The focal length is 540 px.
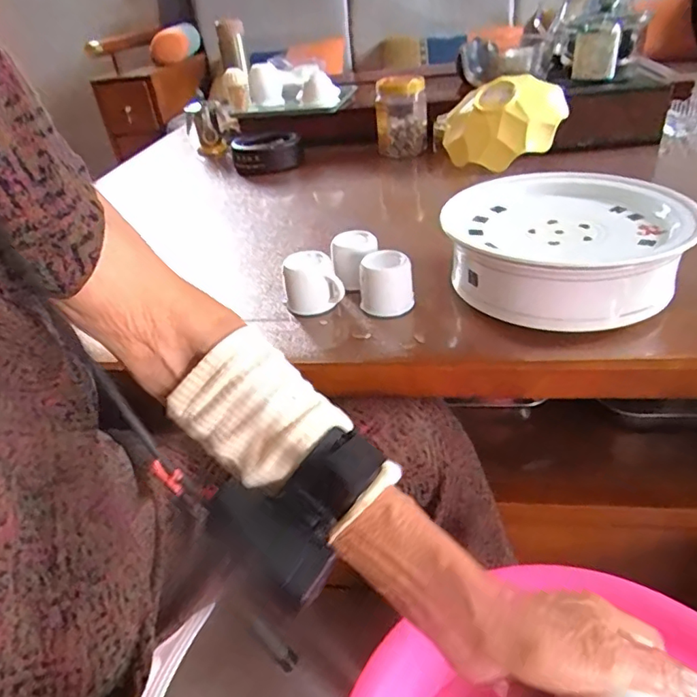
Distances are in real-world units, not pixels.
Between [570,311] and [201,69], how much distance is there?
7.483 ft

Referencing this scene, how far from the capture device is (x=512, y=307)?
1.581 ft

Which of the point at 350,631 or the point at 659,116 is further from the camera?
the point at 659,116

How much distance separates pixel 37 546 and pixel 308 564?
0.172 m

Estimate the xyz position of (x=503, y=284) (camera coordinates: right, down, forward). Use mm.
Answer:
(137, -57, 474)

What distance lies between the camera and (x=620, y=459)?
0.626 meters

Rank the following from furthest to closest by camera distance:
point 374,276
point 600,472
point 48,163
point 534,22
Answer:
point 534,22 > point 600,472 > point 374,276 > point 48,163

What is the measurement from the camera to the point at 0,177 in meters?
0.220

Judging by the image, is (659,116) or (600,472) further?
(659,116)

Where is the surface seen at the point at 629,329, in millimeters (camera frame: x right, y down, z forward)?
(250, -17, 477)

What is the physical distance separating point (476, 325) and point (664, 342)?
0.585ft

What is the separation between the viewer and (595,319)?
0.461 m

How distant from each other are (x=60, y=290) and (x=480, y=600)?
25.3cm

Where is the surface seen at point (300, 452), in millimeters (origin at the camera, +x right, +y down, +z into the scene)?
(-26, 56, 291)

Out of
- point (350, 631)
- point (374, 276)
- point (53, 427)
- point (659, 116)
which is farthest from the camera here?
point (659, 116)

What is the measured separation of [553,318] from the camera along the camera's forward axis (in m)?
0.467

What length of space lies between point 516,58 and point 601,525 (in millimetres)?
1011

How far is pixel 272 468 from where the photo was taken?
0.295m

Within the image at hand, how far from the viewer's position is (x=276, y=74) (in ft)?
3.867

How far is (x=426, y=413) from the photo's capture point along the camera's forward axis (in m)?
0.478

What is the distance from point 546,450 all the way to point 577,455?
0.035 metres

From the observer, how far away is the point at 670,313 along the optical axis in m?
0.502
